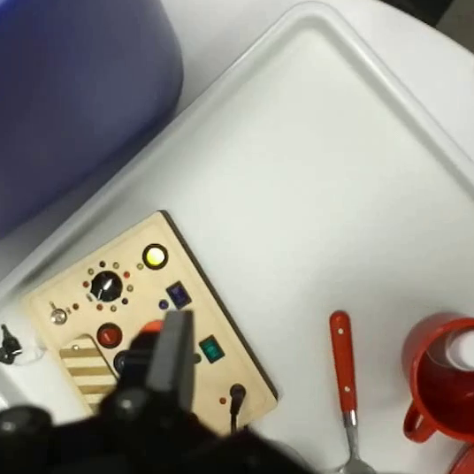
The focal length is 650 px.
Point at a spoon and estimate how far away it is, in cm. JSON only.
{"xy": [340, 330], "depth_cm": 57.2}
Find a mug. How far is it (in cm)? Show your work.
Pixel: (467, 402)
Endpoints: (469, 317), (471, 441)
Span in the image = sqrt((471 - 469)^2 + (441 - 317)^2) = 124 px
Physical span ≈ 9.6 cm
Depth = focal length * physical span / span in the image = 650 * 9.6 / 124 = 50.3 cm
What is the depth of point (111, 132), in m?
0.489
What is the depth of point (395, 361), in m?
0.580
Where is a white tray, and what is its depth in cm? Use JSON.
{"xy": [337, 210], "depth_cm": 57.6}
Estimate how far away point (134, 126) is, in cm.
53.3
